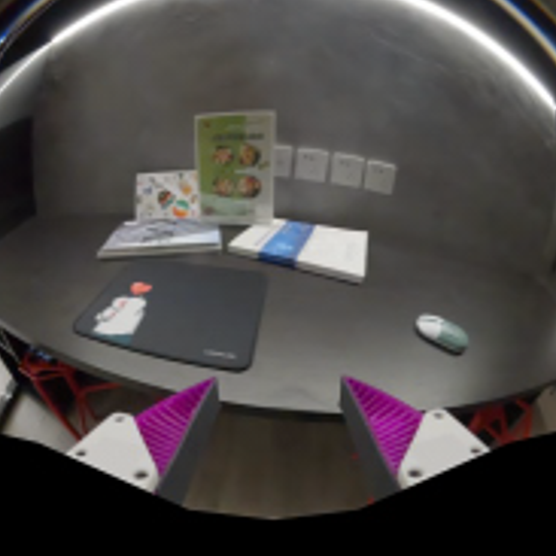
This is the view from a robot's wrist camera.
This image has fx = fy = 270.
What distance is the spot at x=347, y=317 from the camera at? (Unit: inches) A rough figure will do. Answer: 17 inches
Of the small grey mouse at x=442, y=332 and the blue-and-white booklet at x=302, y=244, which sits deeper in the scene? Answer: the blue-and-white booklet
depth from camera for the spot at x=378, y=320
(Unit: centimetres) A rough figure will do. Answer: 43 centimetres
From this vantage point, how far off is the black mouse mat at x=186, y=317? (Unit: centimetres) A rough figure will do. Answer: 39 centimetres
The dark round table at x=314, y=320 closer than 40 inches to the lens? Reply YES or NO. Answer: YES
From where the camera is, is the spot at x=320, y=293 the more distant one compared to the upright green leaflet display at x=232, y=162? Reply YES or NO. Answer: NO
